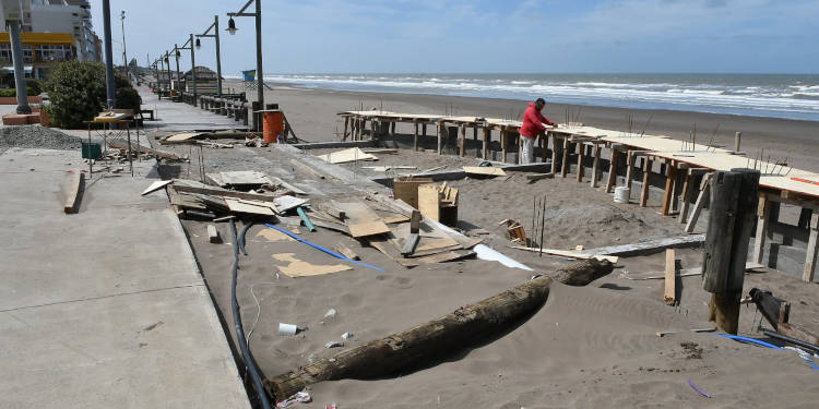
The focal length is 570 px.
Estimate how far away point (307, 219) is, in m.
7.906
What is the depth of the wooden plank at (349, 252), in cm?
674.6
